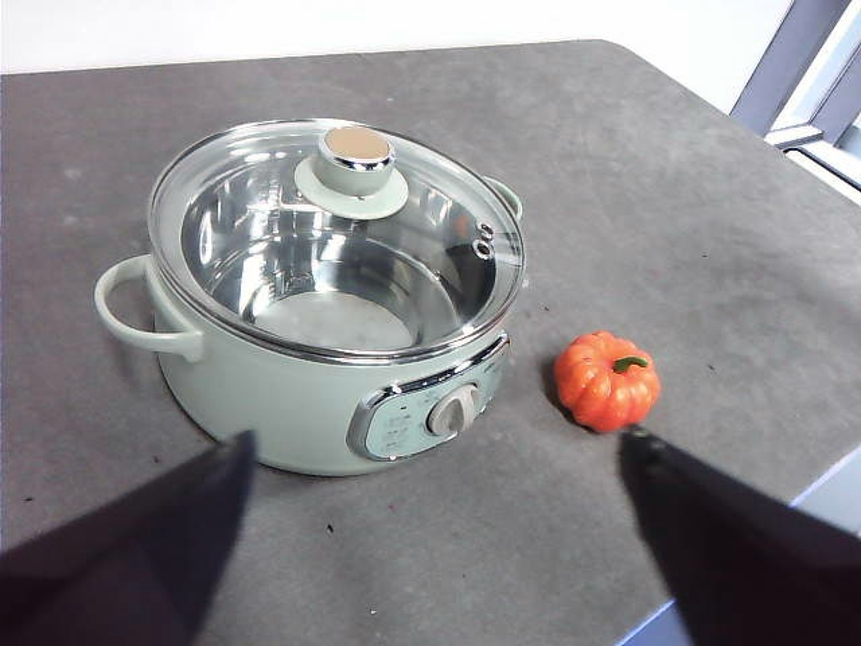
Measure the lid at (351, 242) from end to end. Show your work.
Real size ≈ 23.5 cm
Opposite edges: (149, 213), (522, 267)
Apparent size = √((522 - 149)² + (267 - 213)²) = 377 px
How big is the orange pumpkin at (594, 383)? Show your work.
Real size ≈ 7.9 cm
Opposite edges: (559, 396), (652, 363)
Apparent size = √((652 - 559)² + (396 - 363)²) = 99 px
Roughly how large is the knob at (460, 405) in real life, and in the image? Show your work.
Real size ≈ 3.8 cm
Opposite edges: (434, 433), (476, 390)
Apparent size = √((476 - 434)² + (433 - 390)²) = 60 px
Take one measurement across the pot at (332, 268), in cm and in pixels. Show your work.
Real size ≈ 24.2 cm
Opposite edges: (151, 207), (498, 381)
Apparent size = √((498 - 151)² + (381 - 207)²) = 388 px
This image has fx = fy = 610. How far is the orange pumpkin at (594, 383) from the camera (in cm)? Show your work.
Distance from the camera = focal length × real size / apparent size = 610 × 7.9 / 99 = 48.7 cm
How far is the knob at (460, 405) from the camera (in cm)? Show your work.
Distance from the camera = focal length × real size / apparent size = 610 × 3.8 / 60 = 38.6 cm
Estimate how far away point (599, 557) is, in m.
0.425
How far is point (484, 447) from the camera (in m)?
0.468
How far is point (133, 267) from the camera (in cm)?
36.3
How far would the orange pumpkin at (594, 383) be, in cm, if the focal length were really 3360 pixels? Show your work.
Distance from the camera = focal length × real size / apparent size = 3360 × 7.9 / 99 = 268.1 cm
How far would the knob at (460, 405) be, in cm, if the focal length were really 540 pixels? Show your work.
Distance from the camera = focal length × real size / apparent size = 540 × 3.8 / 60 = 34.2 cm
